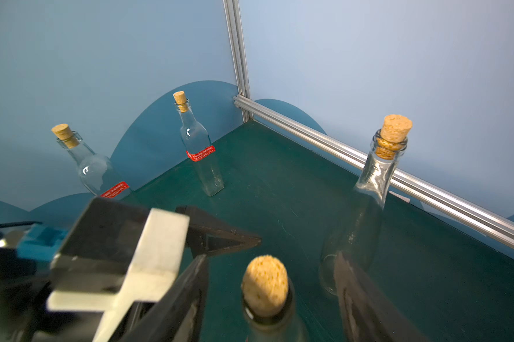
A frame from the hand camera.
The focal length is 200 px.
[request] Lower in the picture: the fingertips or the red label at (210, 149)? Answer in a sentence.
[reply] In the picture, the fingertips appear lower than the red label at (210, 149).
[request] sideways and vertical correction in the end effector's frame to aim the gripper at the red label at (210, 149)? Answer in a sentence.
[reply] You'd move 14.6 cm to the left and 11.2 cm down.
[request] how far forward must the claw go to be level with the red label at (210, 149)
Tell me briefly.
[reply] Still 38.0 cm.
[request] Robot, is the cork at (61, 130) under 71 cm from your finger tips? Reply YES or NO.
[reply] YES
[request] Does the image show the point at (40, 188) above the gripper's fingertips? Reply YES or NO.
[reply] YES.
